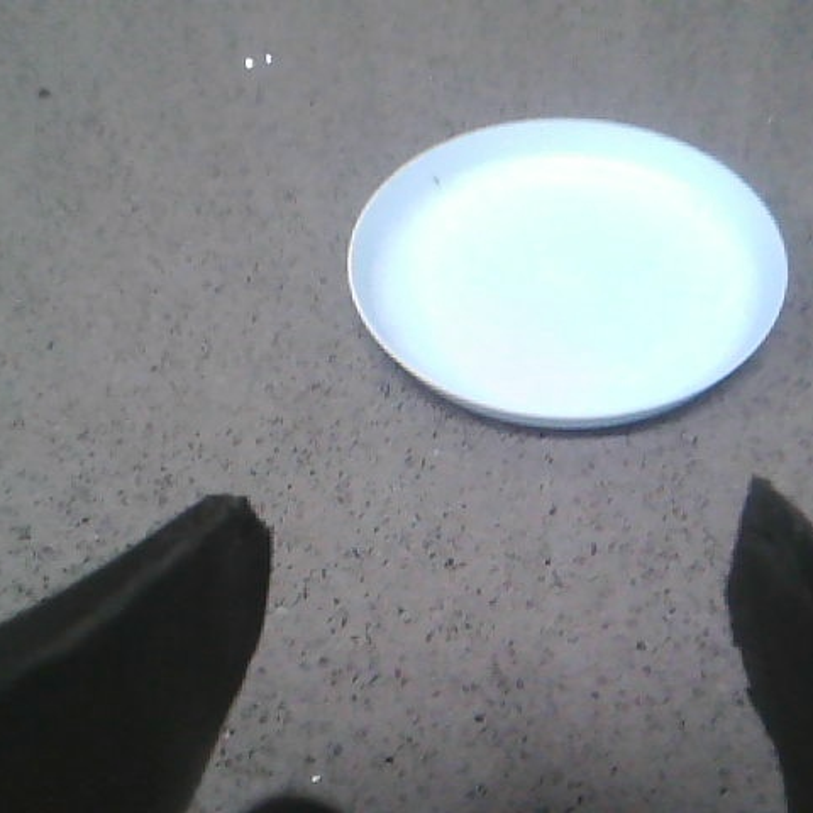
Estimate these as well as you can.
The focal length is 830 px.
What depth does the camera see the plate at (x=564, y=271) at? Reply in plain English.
It's about 373 millimetres away.

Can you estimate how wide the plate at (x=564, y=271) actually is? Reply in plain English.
roughly 180 millimetres

